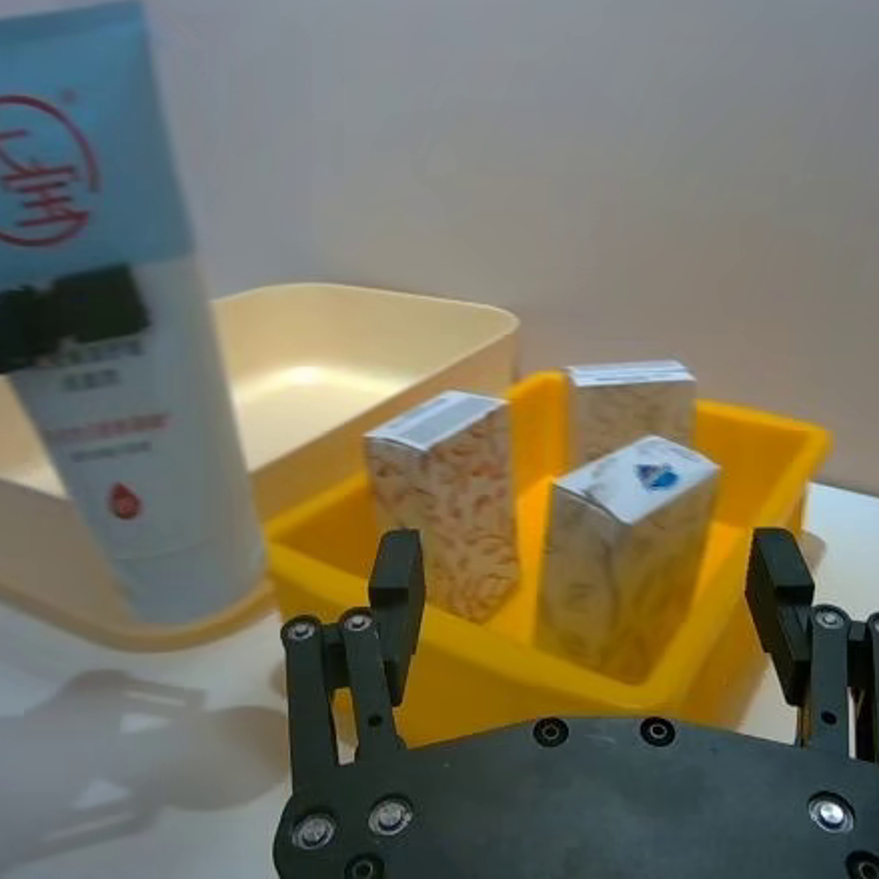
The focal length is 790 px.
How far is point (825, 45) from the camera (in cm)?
42.9
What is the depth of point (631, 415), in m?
0.39
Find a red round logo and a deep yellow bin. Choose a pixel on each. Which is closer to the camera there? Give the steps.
Red round logo: at (23, 177), depth ≈ 19.5 cm
Deep yellow bin: at (481, 677), depth ≈ 24.8 cm
Comparison: 19.5 < 24.8
Closer: red round logo
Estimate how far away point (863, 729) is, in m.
0.14
